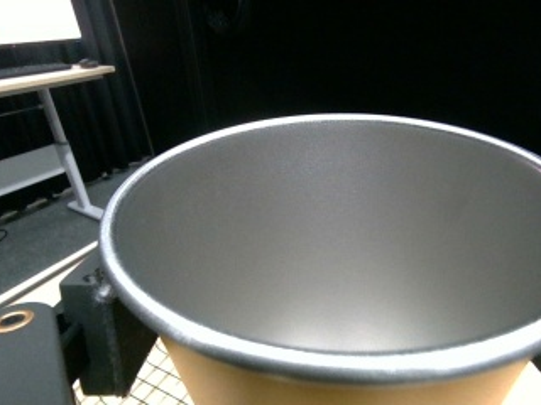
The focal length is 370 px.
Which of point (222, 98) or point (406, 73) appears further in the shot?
point (222, 98)

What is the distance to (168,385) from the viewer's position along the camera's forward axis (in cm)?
28.1

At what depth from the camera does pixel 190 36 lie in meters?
1.473

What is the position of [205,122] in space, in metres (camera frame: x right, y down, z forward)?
(-0.281, -0.351, 1.623)

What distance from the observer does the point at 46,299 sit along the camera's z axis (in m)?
0.387

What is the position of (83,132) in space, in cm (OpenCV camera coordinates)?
(-111.2, -42.0, 225.7)

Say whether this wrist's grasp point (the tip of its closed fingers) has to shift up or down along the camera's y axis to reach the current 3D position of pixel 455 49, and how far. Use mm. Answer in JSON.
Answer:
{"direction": "up", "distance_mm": 450}

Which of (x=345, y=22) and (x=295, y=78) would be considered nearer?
(x=345, y=22)

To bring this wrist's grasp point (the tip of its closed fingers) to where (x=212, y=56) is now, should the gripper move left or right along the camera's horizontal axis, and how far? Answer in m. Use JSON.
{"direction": "left", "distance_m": 0.261}

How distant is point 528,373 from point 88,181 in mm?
2505

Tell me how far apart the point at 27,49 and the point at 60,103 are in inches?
16.09

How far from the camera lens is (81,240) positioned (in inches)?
70.11

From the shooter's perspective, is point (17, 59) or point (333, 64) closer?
point (333, 64)

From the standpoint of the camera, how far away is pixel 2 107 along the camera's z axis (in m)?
1.808

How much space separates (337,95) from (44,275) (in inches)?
43.59

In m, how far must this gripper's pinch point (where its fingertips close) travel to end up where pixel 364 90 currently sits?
1.225

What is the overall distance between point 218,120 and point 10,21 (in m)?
0.966

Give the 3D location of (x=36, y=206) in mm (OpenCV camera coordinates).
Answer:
(-1330, 24, 2164)

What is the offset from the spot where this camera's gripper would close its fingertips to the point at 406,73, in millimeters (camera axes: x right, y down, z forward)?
(413, -415, 1016)

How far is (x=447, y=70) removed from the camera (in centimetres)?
105.7

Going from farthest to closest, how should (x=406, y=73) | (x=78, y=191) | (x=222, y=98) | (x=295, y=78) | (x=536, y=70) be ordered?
(x=78, y=191) → (x=222, y=98) → (x=295, y=78) → (x=406, y=73) → (x=536, y=70)

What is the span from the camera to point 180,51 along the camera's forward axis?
1.508 m

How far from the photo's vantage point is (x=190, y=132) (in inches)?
64.46

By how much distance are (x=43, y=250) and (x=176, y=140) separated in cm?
81.8

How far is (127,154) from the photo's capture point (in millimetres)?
2523

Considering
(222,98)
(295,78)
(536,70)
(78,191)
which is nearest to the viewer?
(536,70)

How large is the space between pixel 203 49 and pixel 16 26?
0.840 m
